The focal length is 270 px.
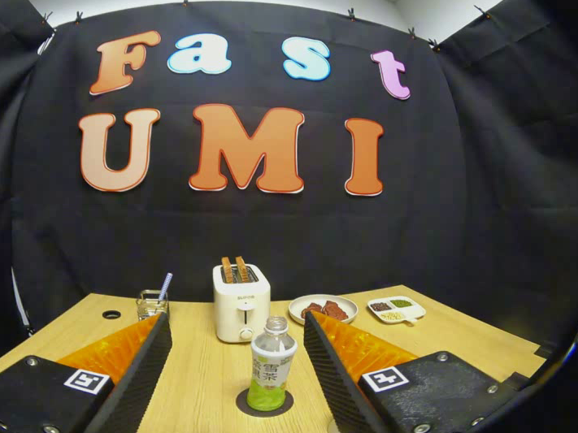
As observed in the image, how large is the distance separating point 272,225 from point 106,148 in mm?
583

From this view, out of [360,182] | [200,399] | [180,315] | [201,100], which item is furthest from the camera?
[360,182]

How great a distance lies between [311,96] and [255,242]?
0.568 m

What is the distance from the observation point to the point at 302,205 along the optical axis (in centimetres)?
78.5

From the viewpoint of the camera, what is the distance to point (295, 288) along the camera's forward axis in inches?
31.50

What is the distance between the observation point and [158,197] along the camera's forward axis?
2.263 feet

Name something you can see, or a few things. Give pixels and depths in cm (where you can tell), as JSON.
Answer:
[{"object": "clear plastic green-juice bottle", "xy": [271, 364]}, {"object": "dark round coaster", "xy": [243, 404], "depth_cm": 28.4}]

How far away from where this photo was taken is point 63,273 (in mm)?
642

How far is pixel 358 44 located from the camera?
882 millimetres

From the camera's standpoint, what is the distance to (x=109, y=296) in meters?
0.649

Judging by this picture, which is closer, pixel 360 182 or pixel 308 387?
pixel 308 387

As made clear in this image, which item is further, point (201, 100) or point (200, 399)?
point (201, 100)

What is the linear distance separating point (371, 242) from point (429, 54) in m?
1.193

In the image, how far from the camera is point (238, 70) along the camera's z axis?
0.741 m

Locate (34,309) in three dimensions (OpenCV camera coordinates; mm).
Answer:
(-913, 428, 584)

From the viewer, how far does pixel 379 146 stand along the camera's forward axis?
2.833 ft

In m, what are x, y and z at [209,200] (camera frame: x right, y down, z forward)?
(-0.221, -0.052, 0.719)

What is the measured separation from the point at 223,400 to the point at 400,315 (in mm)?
480
